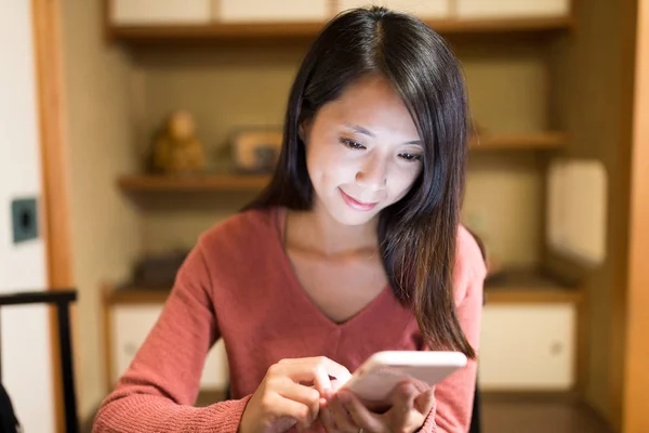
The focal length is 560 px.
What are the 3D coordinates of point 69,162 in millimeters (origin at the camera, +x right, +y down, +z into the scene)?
(-850, -179, 1856)

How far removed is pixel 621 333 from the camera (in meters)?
1.83

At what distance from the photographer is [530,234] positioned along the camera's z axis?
268 cm

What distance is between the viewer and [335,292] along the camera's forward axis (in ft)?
3.16

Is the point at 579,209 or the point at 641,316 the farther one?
the point at 579,209

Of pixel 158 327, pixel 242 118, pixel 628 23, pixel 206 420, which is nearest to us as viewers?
pixel 206 420

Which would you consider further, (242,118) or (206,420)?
(242,118)

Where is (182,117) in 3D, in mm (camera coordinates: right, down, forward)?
(-641, -446, 2506)

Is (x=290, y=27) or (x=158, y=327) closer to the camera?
(x=158, y=327)

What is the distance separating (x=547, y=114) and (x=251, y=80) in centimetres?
141

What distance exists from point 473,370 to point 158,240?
2.11 metres

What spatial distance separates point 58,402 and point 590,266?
1.93m

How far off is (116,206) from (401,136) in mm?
1889

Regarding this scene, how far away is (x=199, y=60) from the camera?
8.63ft

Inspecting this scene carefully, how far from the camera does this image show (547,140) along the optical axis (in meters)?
2.31

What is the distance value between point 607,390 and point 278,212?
5.33 ft

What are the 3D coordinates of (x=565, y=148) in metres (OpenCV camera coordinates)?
(1.04, -0.29, 2.41)

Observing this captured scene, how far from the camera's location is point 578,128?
229 cm

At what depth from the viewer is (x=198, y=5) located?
7.42ft

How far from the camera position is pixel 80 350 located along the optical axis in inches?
78.1

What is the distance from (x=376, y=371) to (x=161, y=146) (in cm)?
213

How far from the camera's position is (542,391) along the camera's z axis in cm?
231

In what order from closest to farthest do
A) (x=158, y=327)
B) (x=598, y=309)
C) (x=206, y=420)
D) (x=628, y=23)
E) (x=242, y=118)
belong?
1. (x=206, y=420)
2. (x=158, y=327)
3. (x=628, y=23)
4. (x=598, y=309)
5. (x=242, y=118)
